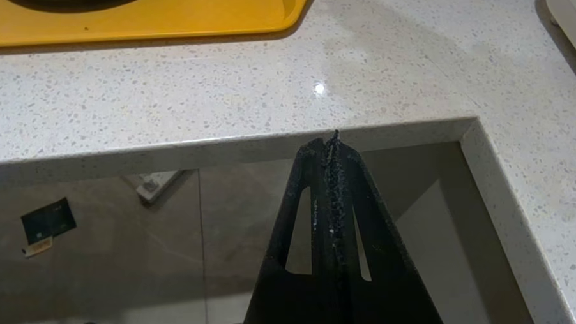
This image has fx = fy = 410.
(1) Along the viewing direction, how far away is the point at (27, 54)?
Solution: Depth: 33.9 centimetres.
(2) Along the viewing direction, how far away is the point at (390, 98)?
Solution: Depth: 33.9 centimetres.
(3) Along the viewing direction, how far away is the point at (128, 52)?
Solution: Depth: 34.6 centimetres.
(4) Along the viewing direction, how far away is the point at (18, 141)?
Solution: Depth: 29.8 centimetres.
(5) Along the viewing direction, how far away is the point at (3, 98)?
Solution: Depth: 31.6 centimetres.
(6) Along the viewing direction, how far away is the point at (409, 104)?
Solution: Depth: 33.7 centimetres.
